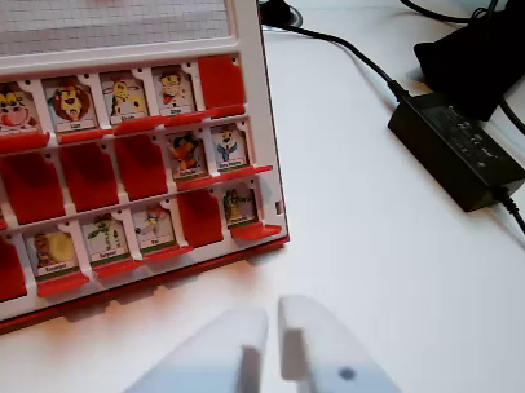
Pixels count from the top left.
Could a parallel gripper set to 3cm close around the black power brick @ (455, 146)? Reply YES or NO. NO.
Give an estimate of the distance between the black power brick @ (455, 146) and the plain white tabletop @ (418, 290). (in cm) About 14.5cm, straight-line.
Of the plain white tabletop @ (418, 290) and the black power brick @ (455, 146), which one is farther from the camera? The black power brick is farther.
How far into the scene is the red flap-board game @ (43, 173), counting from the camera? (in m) 0.250m from the camera.
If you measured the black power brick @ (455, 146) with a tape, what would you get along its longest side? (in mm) Maybe 124mm.
